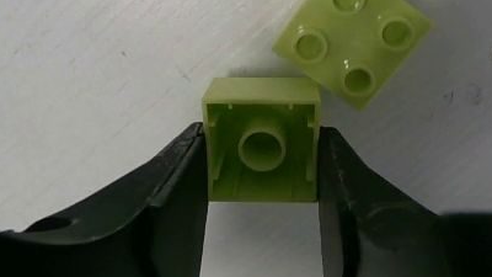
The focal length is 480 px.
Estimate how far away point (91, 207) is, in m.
0.083
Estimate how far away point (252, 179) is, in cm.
14.4
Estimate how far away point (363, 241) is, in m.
0.065
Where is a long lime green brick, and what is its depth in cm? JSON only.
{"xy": [260, 120], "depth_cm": 14.0}
